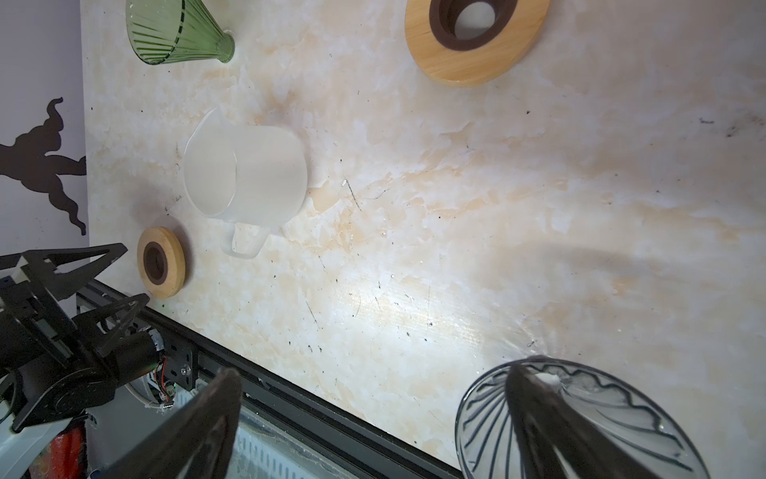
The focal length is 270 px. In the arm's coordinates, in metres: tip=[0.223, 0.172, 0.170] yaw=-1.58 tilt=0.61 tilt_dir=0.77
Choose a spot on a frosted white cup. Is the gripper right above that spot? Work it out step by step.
Frosted white cup: pixel (245, 175)
Where the gripper would land: (449, 279)
Offset right in the image: about -0.165 m
Offset up in the image: about 0.086 m
Image right, in the arm's axes = (cos(yaw), sin(yaw)) = (cos(-1.58), sin(-1.58)) = (-0.009, -1.000)
Image up, in the arm's axes = (-sin(yaw), cos(yaw)) = (1.000, -0.009)
Move = offset right * image right + offset up * image up = -0.165 * (-0.009, -1.000) + 0.086 * (1.000, -0.009) = (0.087, 0.164) m
New position = tip + move = (0.223, 0.172) + (0.087, 0.164) = (0.310, 0.336) m
Length of the move = sqrt(0.087^2 + 0.164^2) = 0.186 m
Lined up (within 0.02 m)? 0.186 >= 0.02, so no
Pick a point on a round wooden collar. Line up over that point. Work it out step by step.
Round wooden collar: pixel (456, 62)
Where the gripper would land: (449, 279)
Offset right in the image: about 0.009 m
Offset up in the image: about 0.160 m
Image right, in the arm's axes = (cos(yaw), sin(yaw)) = (cos(-1.58), sin(-1.58)) = (-0.009, -1.000)
Image up, in the arm's axes = (-sin(yaw), cos(yaw)) = (1.000, -0.009)
Move = offset right * image right + offset up * image up = 0.009 * (-0.009, -1.000) + 0.160 * (1.000, -0.009) = (0.160, -0.010) m
New position = tip + move = (0.223, 0.172) + (0.160, -0.010) = (0.383, 0.162) m
Length of the move = sqrt(0.160^2 + (-0.010)^2) = 0.160 m
Lined up already (within 0.02 m)? 0.160 >= 0.02, so no
